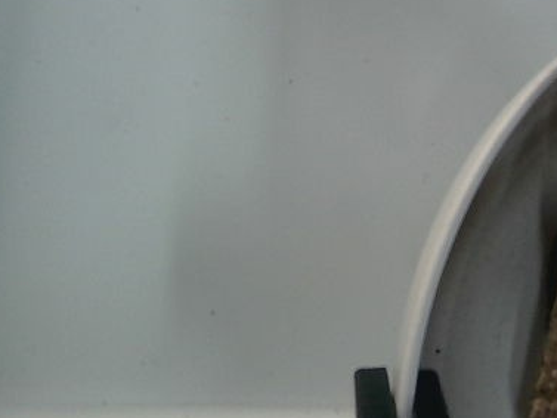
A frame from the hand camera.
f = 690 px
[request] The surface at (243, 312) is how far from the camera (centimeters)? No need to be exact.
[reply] around 22 cm
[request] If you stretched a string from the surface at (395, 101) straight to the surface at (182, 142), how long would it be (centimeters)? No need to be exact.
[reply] around 7 cm
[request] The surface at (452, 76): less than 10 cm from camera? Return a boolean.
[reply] false
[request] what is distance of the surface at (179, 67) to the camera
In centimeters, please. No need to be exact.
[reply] around 21 cm
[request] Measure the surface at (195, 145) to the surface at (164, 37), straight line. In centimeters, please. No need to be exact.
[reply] around 3 cm
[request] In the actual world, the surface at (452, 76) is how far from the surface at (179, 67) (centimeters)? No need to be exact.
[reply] around 10 cm
